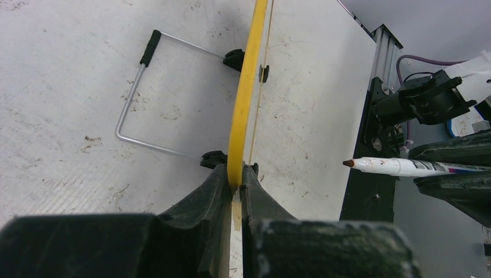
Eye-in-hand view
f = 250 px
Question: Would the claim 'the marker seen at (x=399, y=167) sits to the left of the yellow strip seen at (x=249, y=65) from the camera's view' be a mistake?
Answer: yes

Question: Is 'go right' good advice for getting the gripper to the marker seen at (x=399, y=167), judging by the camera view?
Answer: yes

